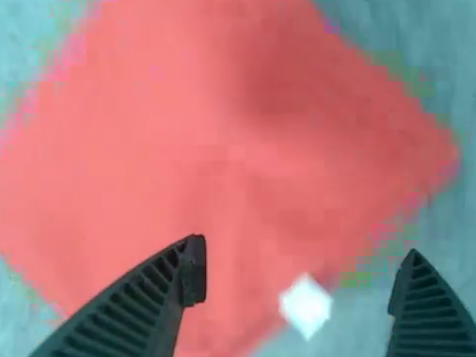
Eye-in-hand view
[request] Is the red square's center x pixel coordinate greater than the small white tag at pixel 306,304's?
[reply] No
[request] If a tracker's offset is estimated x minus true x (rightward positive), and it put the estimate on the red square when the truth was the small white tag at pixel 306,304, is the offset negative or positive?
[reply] Negative
